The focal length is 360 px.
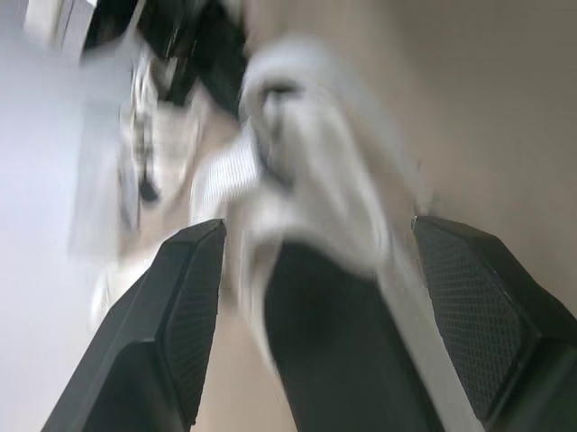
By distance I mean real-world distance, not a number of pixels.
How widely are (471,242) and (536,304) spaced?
0.02 meters

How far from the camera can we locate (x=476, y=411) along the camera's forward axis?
2.73 inches

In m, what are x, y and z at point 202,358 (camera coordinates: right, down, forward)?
(-0.018, 0.030, 0.075)

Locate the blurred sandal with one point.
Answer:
(315,181)

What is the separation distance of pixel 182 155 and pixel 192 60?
214 millimetres

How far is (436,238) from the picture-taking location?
8.8 cm

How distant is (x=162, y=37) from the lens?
0.667 feet

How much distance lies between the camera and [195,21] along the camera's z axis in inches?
8.09

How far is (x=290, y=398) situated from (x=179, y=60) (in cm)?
21.5

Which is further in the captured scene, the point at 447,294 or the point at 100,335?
the point at 447,294

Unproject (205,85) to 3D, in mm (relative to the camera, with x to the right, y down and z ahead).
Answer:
(-52, -80, 220)

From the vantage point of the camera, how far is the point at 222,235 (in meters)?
0.10

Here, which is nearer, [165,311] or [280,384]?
[165,311]

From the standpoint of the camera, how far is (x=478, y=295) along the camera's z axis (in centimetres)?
6.9

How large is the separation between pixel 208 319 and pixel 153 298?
2.0 centimetres

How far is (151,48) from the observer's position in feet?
0.69

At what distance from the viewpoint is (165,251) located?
7.3cm

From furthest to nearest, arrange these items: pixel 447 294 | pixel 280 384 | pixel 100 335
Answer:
pixel 280 384 → pixel 447 294 → pixel 100 335
